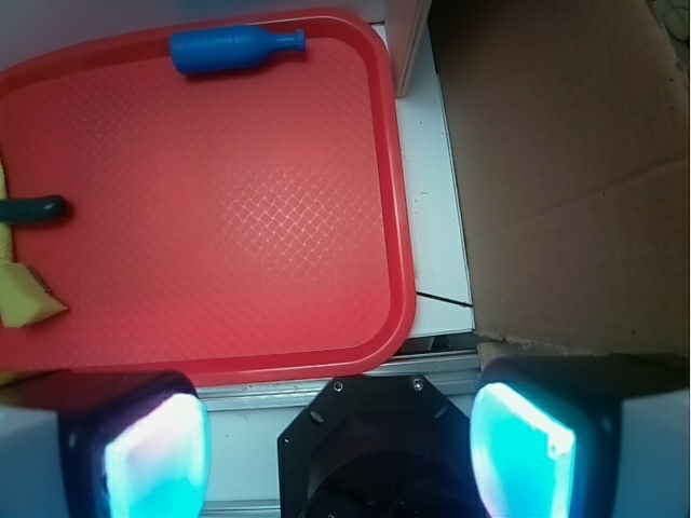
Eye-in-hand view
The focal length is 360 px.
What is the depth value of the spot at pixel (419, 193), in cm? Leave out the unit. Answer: 32.3
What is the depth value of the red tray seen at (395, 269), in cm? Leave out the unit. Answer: 30.9
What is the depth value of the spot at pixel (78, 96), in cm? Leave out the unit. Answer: 32.7
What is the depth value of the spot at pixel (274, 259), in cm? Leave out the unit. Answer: 31.8
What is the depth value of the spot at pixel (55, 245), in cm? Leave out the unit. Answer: 31.8
